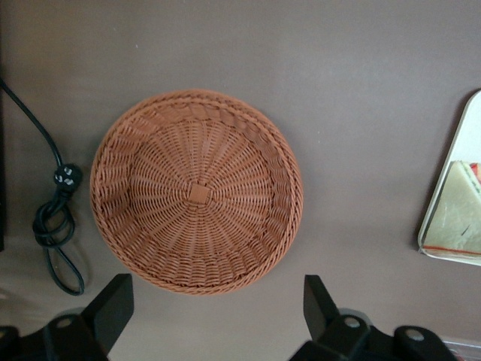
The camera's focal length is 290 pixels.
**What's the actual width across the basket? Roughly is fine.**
Probably around 29 centimeters.

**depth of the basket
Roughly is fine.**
I'd say 43 centimeters.

